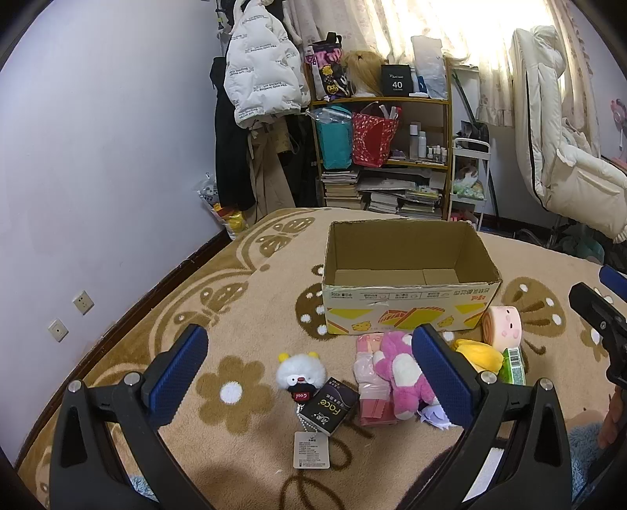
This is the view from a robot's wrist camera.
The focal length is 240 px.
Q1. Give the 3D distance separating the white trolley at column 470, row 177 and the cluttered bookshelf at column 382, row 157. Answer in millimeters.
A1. 466 mm

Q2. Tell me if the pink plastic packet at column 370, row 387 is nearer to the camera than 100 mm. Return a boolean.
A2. false

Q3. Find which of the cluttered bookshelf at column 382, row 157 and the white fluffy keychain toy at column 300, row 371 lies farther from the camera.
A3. the cluttered bookshelf

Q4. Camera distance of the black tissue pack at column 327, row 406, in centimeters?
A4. 24.6 cm

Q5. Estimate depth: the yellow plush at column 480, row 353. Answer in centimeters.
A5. 21.3 cm

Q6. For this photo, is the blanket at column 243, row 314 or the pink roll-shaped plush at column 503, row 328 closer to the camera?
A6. the pink roll-shaped plush

